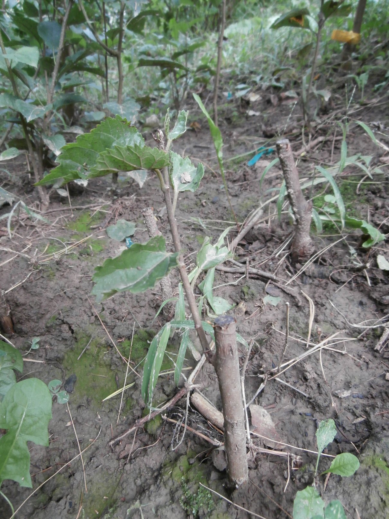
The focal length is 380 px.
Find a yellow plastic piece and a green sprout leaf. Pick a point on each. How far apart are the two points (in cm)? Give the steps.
Yellow plastic piece: at (346, 36), depth ≈ 83.7 cm
Green sprout leaf: at (92, 149), depth ≈ 25.8 cm
Gap across the image ≈ 58.6 cm
Depth gap = 83.7 - 25.8 = 57.9 cm
Distance = √(gap across the image² + depth gap²) = √(58.6² + 57.9²) = 82.4 cm
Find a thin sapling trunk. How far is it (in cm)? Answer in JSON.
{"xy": [230, 398], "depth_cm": 28.2}
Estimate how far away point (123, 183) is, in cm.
71.2
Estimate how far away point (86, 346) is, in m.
0.430
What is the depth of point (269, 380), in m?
0.383
